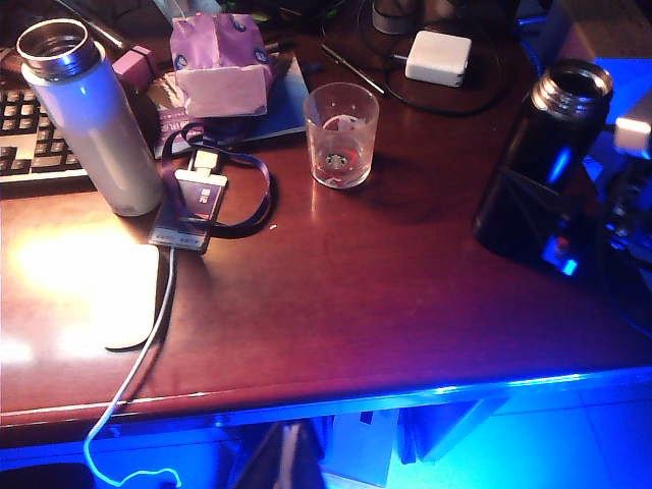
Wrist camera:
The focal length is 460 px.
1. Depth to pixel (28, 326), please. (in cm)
about 44.8 cm
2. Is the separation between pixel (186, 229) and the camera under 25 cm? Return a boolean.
false
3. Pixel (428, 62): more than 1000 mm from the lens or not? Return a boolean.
false
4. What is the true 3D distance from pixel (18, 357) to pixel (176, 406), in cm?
about 16.0 cm
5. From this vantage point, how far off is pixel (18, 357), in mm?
about 431 mm
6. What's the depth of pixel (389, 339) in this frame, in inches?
about 17.3 in
